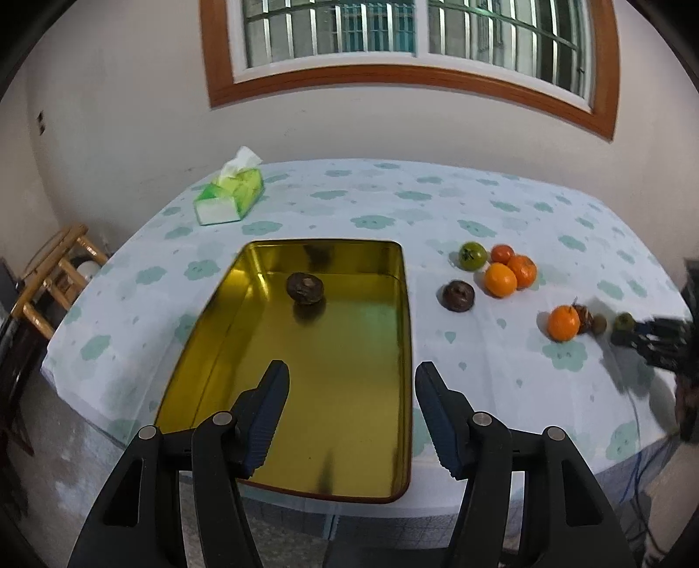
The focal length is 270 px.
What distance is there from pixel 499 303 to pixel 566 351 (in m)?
0.099

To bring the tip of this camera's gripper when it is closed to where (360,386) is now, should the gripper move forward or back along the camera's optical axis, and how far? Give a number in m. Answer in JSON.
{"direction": "forward", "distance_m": 0.084}

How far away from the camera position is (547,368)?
0.208 m

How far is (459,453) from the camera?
63mm

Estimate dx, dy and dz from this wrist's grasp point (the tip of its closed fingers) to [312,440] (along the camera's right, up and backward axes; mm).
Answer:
(-29, -75, -52)

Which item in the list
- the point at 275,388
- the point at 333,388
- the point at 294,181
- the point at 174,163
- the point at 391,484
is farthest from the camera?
the point at 174,163

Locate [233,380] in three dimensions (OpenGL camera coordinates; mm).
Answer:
(-107, -77, -219)

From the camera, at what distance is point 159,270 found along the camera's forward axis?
1.142 feet

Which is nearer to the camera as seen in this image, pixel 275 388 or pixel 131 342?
pixel 275 388

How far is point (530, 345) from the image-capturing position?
22.9cm

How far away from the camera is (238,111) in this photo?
74.2 centimetres

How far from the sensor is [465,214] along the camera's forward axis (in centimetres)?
41.8

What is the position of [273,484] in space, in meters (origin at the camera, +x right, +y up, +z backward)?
(-0.056, -0.138, -0.155)

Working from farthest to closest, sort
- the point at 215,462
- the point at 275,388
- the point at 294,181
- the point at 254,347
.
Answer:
1. the point at 294,181
2. the point at 254,347
3. the point at 275,388
4. the point at 215,462

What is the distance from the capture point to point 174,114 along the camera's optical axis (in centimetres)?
73.6

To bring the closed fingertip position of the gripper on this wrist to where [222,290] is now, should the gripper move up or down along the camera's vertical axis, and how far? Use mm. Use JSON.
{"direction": "up", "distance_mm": 40}

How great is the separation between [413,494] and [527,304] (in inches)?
9.50

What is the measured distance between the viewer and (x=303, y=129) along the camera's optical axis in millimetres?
780

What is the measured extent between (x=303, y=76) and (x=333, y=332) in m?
0.846

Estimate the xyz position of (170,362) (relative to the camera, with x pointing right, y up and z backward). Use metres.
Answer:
(-0.191, -0.070, -0.231)

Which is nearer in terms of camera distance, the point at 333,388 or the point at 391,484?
the point at 391,484

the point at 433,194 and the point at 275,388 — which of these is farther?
the point at 433,194

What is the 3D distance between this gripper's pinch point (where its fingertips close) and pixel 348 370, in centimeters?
10.0

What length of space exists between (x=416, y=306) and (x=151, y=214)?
1482mm

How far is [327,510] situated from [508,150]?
1.006 metres

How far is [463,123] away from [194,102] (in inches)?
39.01

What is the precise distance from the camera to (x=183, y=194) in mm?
593
